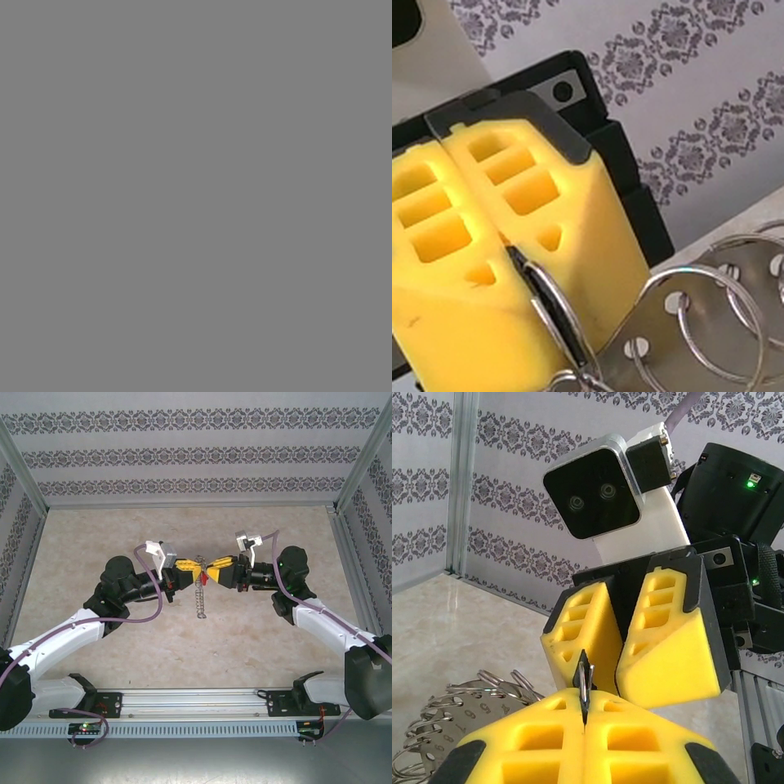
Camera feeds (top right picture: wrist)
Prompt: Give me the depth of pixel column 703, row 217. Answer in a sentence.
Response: The estimated depth of pixel column 703, row 217 from the camera is 0.801 metres.

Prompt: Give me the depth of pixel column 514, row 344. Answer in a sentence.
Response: The estimated depth of pixel column 514, row 344 from the camera is 0.106 metres.

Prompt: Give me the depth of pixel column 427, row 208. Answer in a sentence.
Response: The estimated depth of pixel column 427, row 208 from the camera is 0.131 metres.

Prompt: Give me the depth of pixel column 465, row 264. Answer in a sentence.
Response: The estimated depth of pixel column 465, row 264 from the camera is 0.112 metres.

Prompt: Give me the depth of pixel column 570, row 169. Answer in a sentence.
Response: The estimated depth of pixel column 570, row 169 from the camera is 0.129 metres.

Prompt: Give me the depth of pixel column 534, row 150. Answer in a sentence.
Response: The estimated depth of pixel column 534, row 150 from the camera is 0.137 metres.

